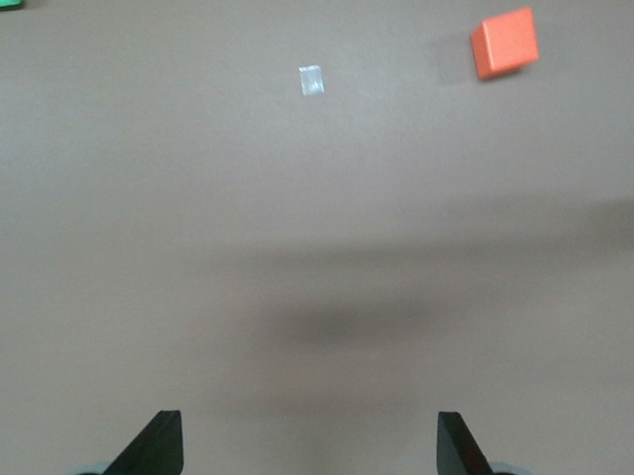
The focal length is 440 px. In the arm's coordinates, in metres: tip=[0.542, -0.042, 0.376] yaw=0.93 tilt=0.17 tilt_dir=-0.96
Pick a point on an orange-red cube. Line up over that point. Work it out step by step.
Orange-red cube: at (505, 46)
Where the gripper would land: (346, 231)
Error right in the image ≈ 0.167 m
Error up in the image ≈ 0.197 m
Image right, in the arm's axes = (cos(yaw), sin(yaw)) = (cos(0.93), sin(0.93)) = (0.598, 0.802)
Image up, in the arm's axes = (-sin(yaw), cos(yaw)) = (-0.802, 0.598)
Move = error right × image right + error up × image up = 0.167 × (0.598, 0.802) + 0.197 × (-0.802, 0.598) = (-0.058, 0.252) m
New position = tip + move = (0.542, -0.042) + (-0.058, 0.252) = (0.484, 0.210) m
Distance to move = √((-0.058)² + 0.252²) = 0.259 m
Lined up already (within 0.02 m)? 0.259 ≥ 0.02, so no
